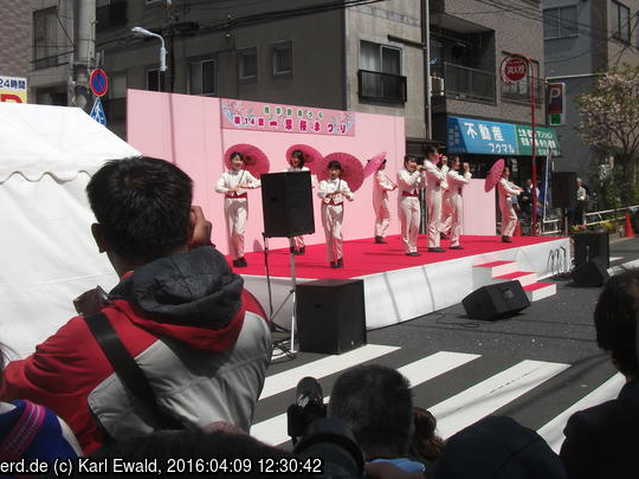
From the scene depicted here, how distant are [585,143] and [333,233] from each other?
867 inches

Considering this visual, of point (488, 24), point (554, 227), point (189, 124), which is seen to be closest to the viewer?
point (189, 124)

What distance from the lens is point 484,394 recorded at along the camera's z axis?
6569mm

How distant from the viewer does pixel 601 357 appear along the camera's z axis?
25.0 feet

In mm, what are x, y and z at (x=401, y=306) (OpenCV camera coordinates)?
(1138, 933, 10153)

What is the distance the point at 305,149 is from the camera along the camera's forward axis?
13.1 m

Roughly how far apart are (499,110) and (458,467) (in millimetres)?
24977

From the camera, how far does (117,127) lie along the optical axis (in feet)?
87.5

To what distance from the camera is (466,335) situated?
9203mm

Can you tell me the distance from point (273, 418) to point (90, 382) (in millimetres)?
4446

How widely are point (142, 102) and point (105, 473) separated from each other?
1194cm

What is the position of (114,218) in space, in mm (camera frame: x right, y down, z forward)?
(-554, -57, 1996)

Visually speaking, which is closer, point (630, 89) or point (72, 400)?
point (72, 400)

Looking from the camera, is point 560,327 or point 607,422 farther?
point 560,327

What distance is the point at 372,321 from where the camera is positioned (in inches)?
379

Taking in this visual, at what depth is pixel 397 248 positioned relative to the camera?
14.4 m

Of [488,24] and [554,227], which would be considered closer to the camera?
[554,227]

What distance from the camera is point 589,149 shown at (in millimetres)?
31315

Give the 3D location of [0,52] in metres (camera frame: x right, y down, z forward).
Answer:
(-5.07, -2.97, 11.79)

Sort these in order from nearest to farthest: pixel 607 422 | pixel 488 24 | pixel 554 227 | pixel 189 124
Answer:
1. pixel 607 422
2. pixel 189 124
3. pixel 554 227
4. pixel 488 24

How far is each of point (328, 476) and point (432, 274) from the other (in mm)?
9873

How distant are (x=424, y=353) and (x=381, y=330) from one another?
1.42 metres

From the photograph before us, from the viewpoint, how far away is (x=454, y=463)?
5.45 ft
